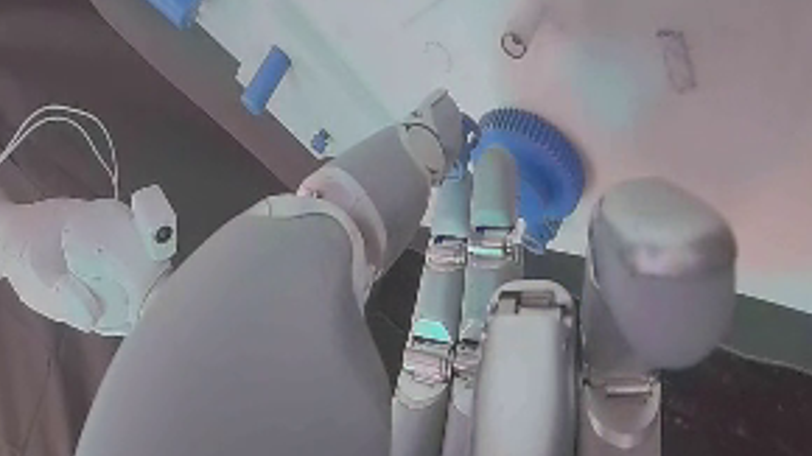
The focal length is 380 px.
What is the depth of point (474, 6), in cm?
13.0
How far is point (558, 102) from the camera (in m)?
0.141
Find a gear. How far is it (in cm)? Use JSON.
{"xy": [527, 166], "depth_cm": 16.6}
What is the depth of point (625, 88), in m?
0.111
